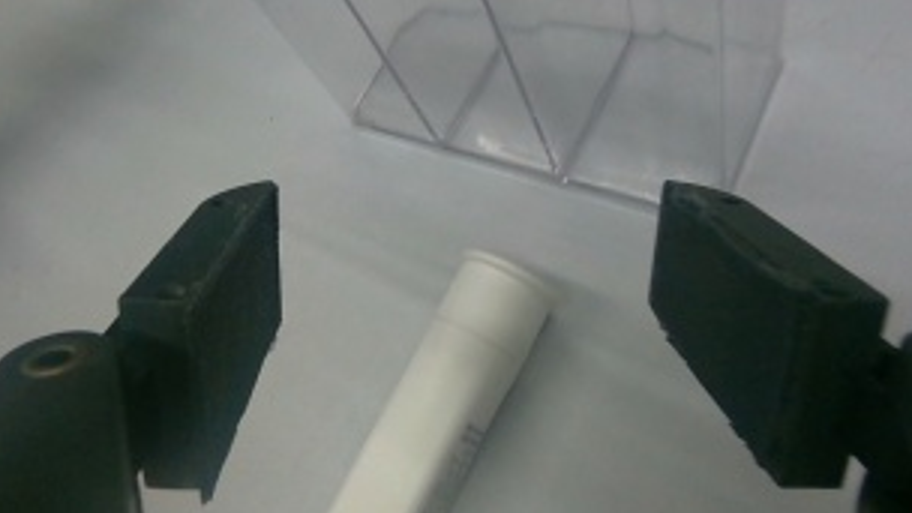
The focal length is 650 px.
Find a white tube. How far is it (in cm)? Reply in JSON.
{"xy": [433, 430], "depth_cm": 14.8}
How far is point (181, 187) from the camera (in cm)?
25.4
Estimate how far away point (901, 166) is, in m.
0.15
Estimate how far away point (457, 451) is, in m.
0.15
